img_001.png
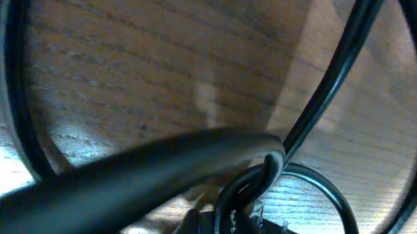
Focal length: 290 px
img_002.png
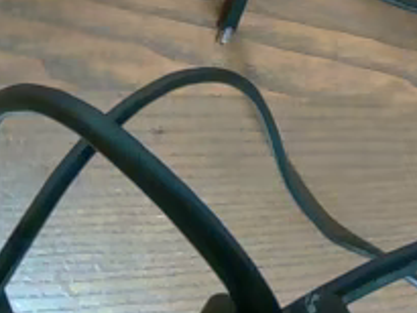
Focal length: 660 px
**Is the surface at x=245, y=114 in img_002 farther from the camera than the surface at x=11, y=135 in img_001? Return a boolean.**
True

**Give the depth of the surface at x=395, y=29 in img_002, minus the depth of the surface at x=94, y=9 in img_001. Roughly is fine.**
26 centimeters.

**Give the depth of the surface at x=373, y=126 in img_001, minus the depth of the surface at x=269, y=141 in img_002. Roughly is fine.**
-19 centimeters.

